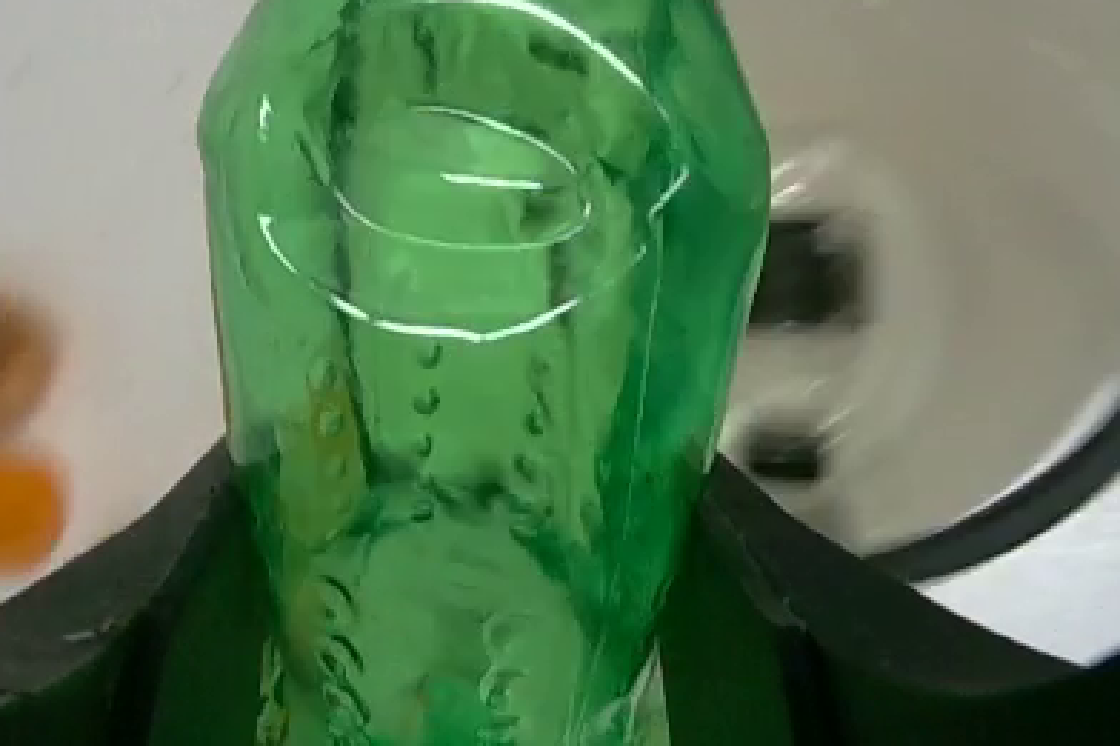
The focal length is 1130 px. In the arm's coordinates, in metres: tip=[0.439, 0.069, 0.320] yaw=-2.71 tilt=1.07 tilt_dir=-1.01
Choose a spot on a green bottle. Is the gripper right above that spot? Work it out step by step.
Green bottle: at (478, 321)
Where the gripper would land: (461, 450)
Offset right in the picture ≈ 0.015 m
Offset up in the picture ≈ 0.008 m
Picture right, in the arm's axes = (cos(yaw), sin(yaw)) = (cos(-2.71), sin(-2.71)) = (-0.908, -0.418)
Picture up, in the arm's axes = (-sin(yaw), cos(yaw)) = (0.418, -0.908)
Move = offset right * picture right + offset up * picture up = 0.015 * (-0.908, -0.418) + 0.008 * (0.418, -0.908) = (-0.010, -0.014) m
Goal = tip + move = (0.439, 0.069) + (-0.010, -0.014) = (0.429, 0.055) m
Distance to move = sqrt((-0.010)^2 + (-0.014)^2) = 0.017 m
Lined up (within 0.02 m)? 0.017 < 0.02, so yes
